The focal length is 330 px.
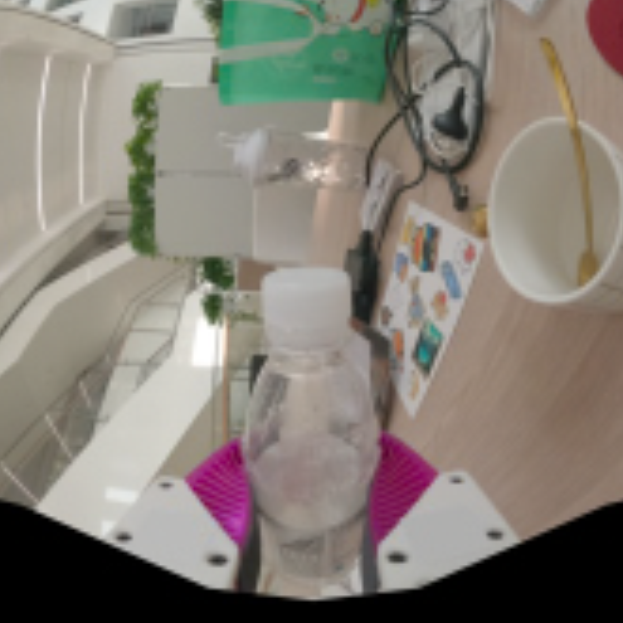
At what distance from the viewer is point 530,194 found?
0.131 meters

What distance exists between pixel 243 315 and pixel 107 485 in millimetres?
2331

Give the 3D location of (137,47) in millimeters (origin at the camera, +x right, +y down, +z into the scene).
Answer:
(-3747, -5565, 4427)

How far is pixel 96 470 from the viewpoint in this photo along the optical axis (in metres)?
2.473

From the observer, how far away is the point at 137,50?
4.492 metres

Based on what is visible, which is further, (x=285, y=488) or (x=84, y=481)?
(x=84, y=481)

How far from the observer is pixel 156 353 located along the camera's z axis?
481.8 centimetres

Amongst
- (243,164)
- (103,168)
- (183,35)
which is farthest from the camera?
(103,168)

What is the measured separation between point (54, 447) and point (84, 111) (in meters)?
6.797

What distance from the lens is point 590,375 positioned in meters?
0.137

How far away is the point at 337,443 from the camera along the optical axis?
0.301ft

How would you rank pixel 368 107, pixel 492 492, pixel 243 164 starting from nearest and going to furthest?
pixel 492 492 < pixel 243 164 < pixel 368 107

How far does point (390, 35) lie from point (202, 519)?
51.0cm

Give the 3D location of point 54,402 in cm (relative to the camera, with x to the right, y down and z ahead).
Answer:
(-399.9, 145.5, 378.9)

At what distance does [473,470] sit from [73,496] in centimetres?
351.4

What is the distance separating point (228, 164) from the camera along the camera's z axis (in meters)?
2.439

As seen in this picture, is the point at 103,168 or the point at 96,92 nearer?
the point at 96,92

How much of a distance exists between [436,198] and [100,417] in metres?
5.066

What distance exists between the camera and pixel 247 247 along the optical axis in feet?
9.398

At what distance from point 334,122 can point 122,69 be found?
294.51 inches

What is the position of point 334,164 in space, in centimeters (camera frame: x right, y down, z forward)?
(3.2, -21.2, 44.2)

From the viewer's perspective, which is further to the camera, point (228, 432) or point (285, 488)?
point (228, 432)

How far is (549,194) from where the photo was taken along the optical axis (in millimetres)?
129
